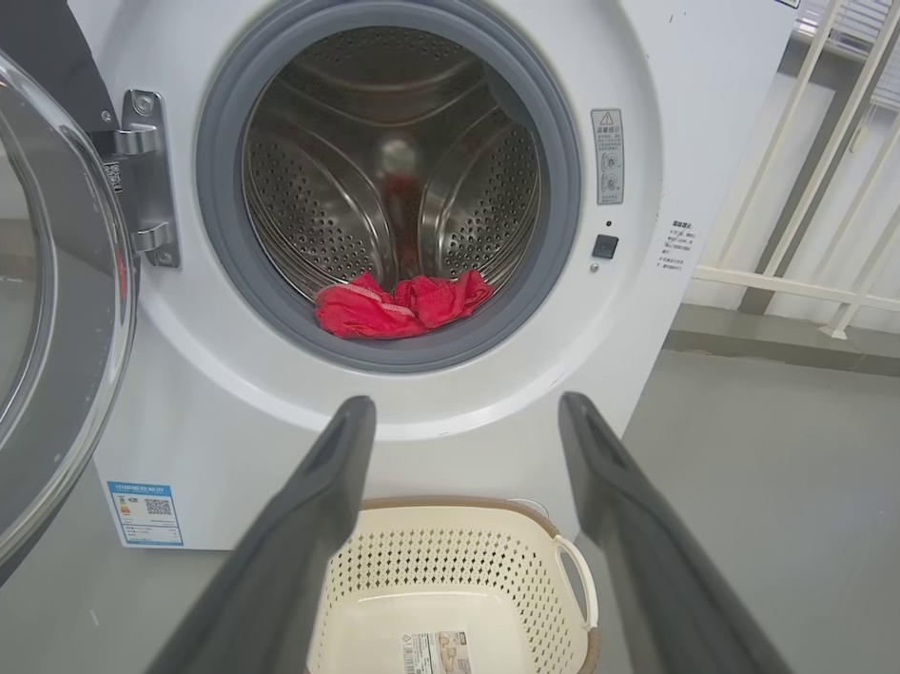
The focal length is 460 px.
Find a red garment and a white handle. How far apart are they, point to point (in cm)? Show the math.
Red garment: pixel (357, 312), depth ≈ 50.2 cm
White handle: pixel (560, 540), depth ≈ 51.4 cm
Gap across the image ≈ 34.0 cm
Depth gap = 51.4 − 50.2 = 1.2 cm
Straight-line distance = √(gap across the image² + depth gap²) = √(34.0² + 1.2²) = 34.0 cm
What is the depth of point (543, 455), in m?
0.547
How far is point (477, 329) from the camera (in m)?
0.480
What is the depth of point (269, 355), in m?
0.458
